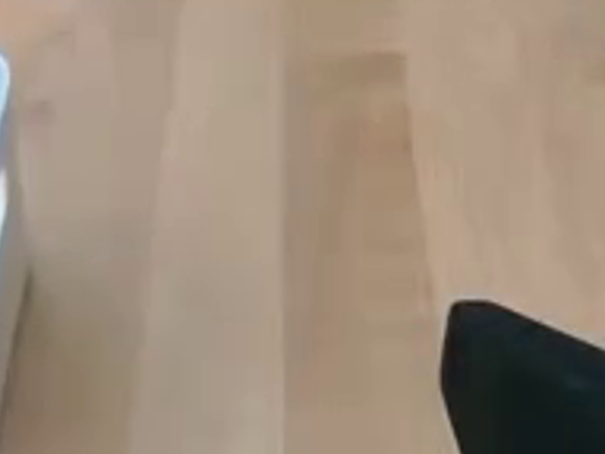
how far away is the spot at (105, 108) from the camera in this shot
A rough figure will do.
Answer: Close to 41 cm.
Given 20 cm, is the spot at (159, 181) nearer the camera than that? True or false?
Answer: false
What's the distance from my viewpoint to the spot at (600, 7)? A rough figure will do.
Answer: Looks like 46 cm.
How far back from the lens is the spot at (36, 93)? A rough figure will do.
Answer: Depth: 42 cm.
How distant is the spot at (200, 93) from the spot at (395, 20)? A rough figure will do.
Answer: Around 9 cm, point to point.
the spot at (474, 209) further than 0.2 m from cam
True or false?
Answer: true
